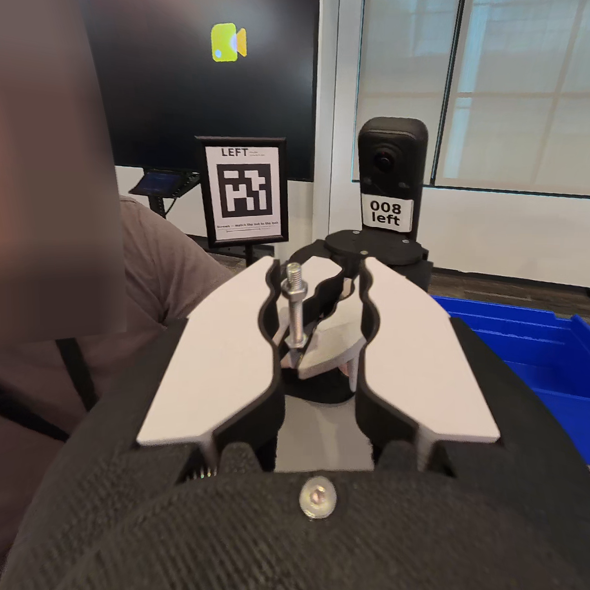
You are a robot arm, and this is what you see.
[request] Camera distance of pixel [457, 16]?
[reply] 2.08 m
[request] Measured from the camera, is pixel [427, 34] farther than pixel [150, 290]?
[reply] yes
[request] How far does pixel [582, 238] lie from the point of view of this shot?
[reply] 2.27 m
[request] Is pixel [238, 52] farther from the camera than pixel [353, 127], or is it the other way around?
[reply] pixel [353, 127]
